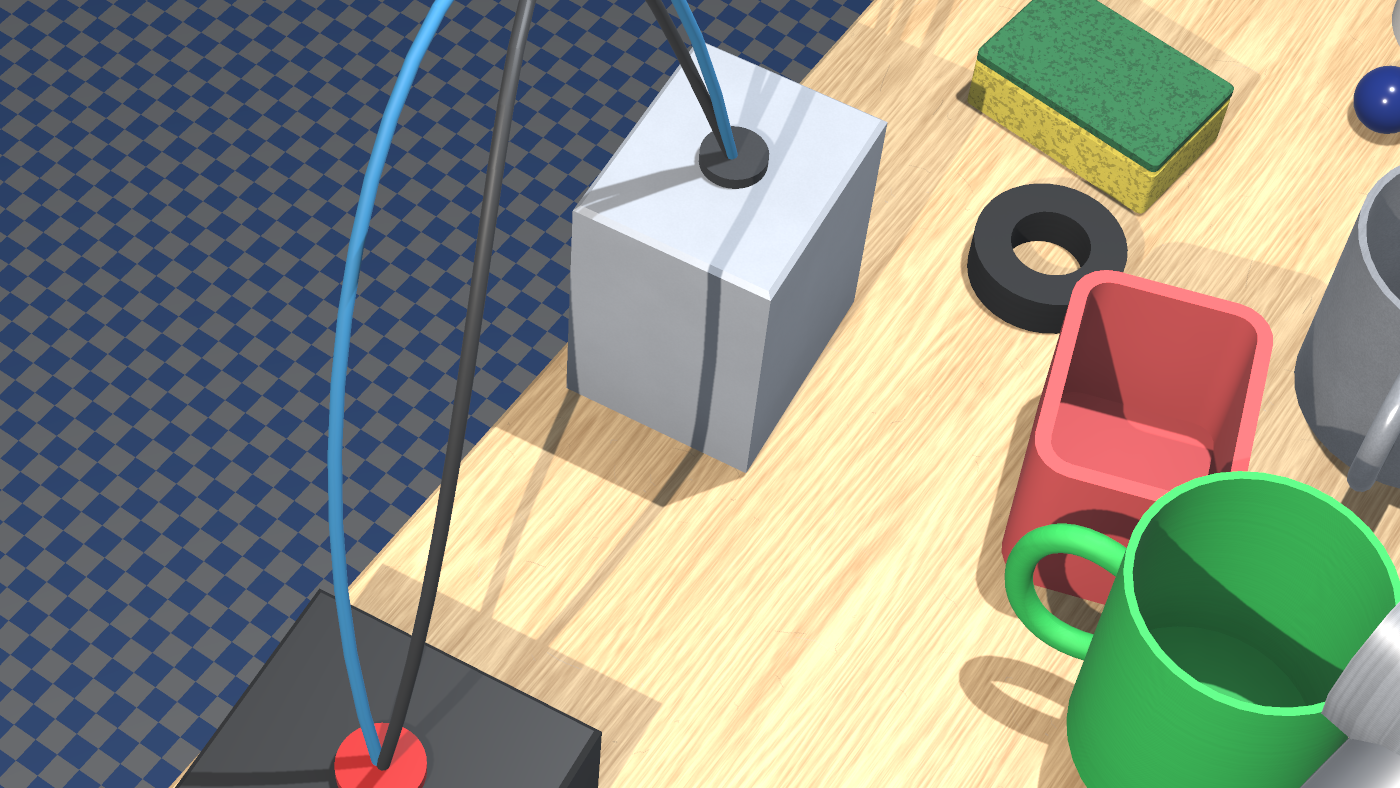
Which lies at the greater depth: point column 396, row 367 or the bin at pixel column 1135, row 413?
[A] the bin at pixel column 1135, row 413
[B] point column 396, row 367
[B]
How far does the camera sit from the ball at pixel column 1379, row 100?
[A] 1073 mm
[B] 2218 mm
[A]
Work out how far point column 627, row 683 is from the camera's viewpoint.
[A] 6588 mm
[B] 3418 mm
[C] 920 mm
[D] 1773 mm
[C]
